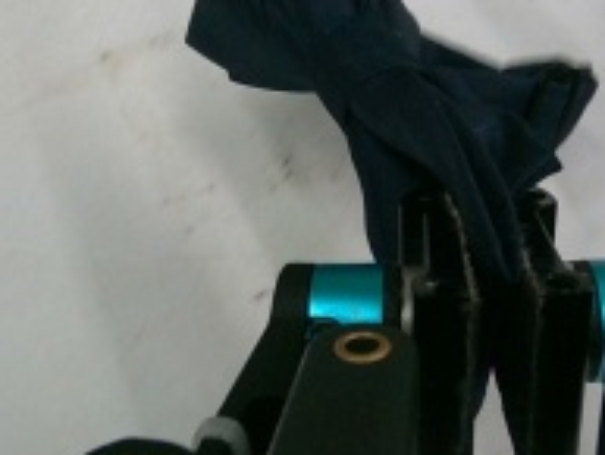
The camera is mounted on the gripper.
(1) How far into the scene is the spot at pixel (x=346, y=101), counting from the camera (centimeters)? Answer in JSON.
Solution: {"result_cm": 11.2}
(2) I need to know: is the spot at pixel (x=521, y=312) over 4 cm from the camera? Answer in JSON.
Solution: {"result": true}
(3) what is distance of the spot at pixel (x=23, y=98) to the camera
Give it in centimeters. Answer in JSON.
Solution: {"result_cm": 21.4}
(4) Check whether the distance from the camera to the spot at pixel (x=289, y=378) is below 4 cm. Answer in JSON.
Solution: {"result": false}
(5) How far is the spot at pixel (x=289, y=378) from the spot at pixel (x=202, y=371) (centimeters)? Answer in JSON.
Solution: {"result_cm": 8.9}
